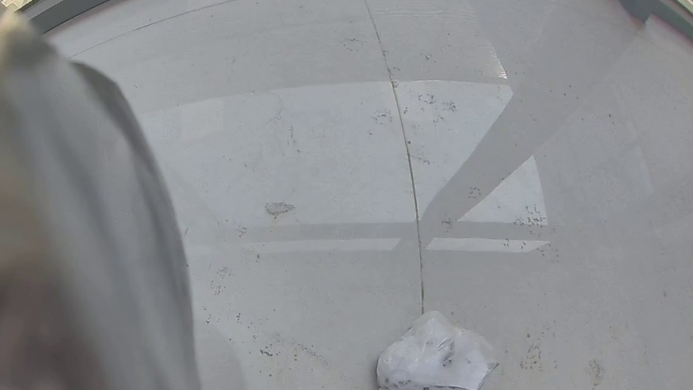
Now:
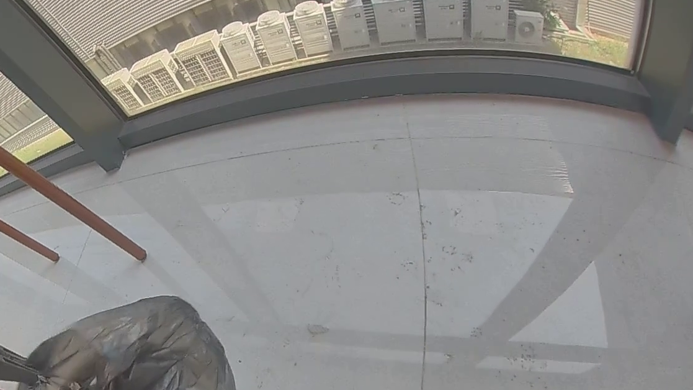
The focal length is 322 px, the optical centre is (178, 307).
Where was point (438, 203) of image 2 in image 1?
[404, 48]
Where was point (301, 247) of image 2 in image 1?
[241, 112]
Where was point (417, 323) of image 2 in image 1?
[403, 186]
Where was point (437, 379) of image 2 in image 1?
[437, 252]
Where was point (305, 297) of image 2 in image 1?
[256, 170]
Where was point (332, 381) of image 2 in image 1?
[309, 271]
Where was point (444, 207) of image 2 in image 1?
[412, 52]
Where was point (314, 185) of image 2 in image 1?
[246, 39]
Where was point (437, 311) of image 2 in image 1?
[424, 170]
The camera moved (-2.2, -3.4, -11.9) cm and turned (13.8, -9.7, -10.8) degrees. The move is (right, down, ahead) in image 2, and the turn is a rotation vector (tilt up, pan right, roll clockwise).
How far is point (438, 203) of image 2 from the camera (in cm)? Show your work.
Match in image 1: (404, 48)
Lens distortion: too large to triangulate
Depth by eye ≈ 42.2 cm
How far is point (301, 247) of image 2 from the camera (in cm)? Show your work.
Match in image 1: (241, 112)
Lens distortion: too large to triangulate
Depth by eye ≈ 53.1 cm
